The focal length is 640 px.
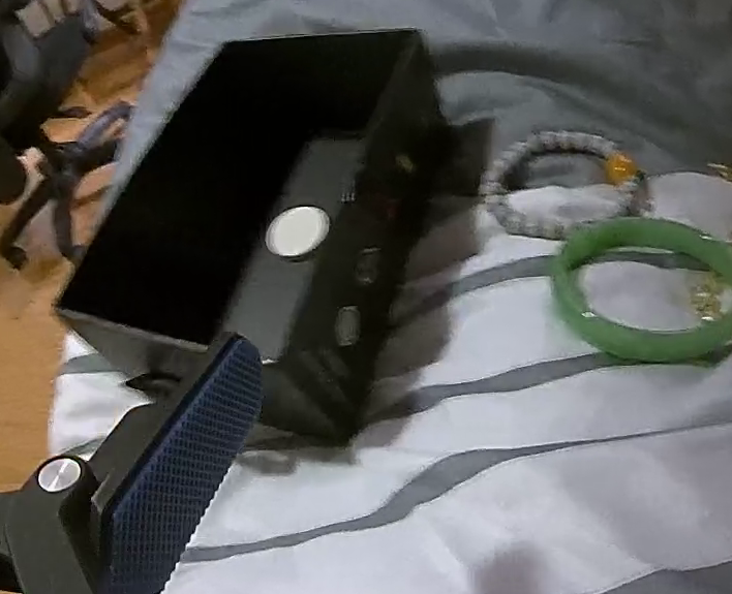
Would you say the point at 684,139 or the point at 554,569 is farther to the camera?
the point at 684,139

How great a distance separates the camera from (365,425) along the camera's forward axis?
24.1cm

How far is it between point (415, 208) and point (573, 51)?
0.113 m

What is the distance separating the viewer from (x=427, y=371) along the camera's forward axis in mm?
236

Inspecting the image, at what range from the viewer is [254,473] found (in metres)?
0.251

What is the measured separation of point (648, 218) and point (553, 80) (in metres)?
0.100

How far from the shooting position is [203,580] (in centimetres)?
20.3

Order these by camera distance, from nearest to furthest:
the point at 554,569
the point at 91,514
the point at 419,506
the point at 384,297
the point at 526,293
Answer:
the point at 91,514
the point at 554,569
the point at 419,506
the point at 526,293
the point at 384,297

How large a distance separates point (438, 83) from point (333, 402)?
0.183 m

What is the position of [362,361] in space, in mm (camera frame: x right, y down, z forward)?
(-2, 25, 249)

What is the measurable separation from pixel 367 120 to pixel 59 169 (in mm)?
1510

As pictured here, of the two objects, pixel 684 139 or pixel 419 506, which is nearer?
pixel 419 506

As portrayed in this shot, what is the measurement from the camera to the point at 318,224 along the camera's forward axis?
12.27 inches

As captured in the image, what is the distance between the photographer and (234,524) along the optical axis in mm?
235

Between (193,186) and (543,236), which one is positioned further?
(193,186)

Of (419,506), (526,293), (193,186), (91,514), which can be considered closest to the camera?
(91,514)

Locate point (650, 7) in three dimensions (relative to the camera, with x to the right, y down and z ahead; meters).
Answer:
(0.148, -0.153, 0.290)

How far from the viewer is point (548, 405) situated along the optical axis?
193mm

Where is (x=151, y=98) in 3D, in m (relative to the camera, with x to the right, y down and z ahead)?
(-0.156, -0.129, 0.417)

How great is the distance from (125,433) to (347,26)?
1.016ft

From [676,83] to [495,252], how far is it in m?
0.130

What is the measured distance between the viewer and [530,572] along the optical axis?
0.476ft

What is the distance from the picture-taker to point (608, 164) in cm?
26.3
